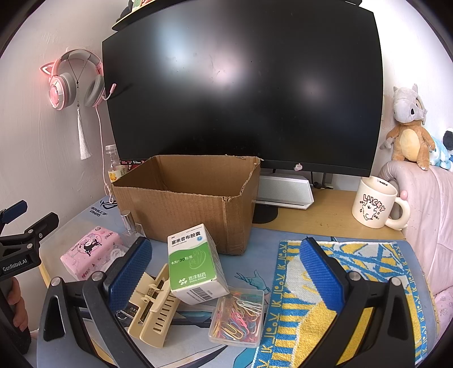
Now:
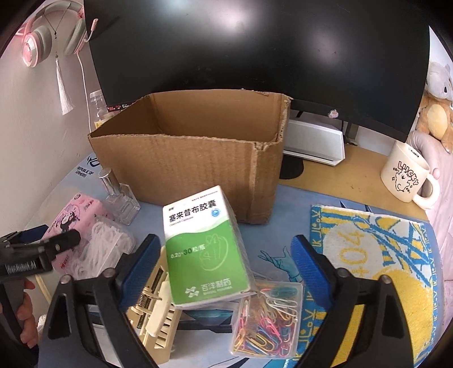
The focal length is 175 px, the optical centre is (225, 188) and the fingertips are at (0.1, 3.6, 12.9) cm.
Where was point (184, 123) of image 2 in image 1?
[181, 182]
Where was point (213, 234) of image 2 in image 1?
[197, 250]
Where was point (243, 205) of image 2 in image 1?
[222, 239]
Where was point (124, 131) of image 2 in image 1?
[139, 184]
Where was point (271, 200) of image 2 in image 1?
[241, 236]
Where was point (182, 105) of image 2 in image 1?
[181, 167]
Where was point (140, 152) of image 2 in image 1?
[153, 201]
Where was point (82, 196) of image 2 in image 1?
[103, 228]
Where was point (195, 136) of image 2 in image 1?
[189, 193]
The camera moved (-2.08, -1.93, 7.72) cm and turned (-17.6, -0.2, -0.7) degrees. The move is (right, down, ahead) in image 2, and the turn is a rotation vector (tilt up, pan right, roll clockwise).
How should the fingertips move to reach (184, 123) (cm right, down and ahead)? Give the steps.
Same point in image 1: (181, 182)
Lens distortion: small
Without the rotation = (181, 182) rotated by (17.6, 0.2, 0.7) degrees = (179, 125)
Parallax in x = 179 − 184 = -5 px, too small to triangulate
Depth ≈ 28.4 cm
Right of the camera ≈ -7.2 cm
Down from the camera ≈ -11.3 cm
From the fingertips = (right, down, depth) − fingertips = (-7.2, -11.3, 28.4) − (0.1, 3.6, 12.9) = (-7.3, -14.9, 15.5) cm
Is that point where the fingertips would close? no
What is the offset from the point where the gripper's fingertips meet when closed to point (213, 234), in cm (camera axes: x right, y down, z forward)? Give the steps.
Same point in image 1: (197, 250)
Lens distortion: too large to triangulate
Depth ≈ 10.3 cm
Right of the camera = (x − centre x) × depth ÷ focal length = (213 − 225) × 10.3 ÷ 175 = -0.7 cm
Down from the camera = (y − centre y) × depth ÷ focal length = (234 − 188) × 10.3 ÷ 175 = 2.7 cm
From the fingertips = (right, down, depth) − fingertips = (-0.7, 2.7, 10.3) − (0.1, 3.6, 12.9) = (-0.8, -0.9, -2.6) cm
Is that point where the fingertips would close? maybe
